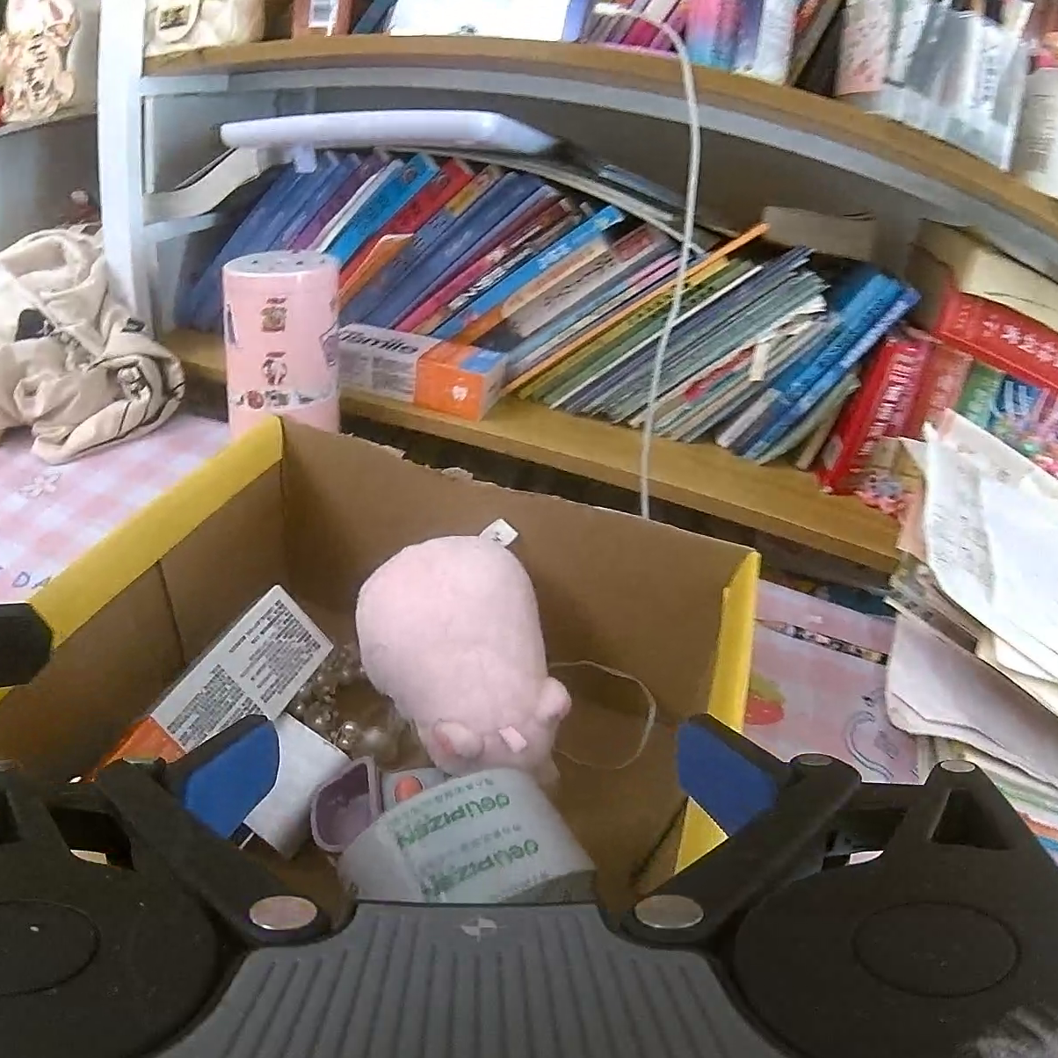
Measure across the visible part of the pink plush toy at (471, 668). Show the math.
Physical size ≈ 6.9 cm
Edge pixels: (385, 697), (544, 644)
Apparent size = √((544 - 385)² + (697 - 644)²) = 168 px
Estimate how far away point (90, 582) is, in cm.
22.3
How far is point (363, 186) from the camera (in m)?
0.471
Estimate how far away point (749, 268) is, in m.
0.416
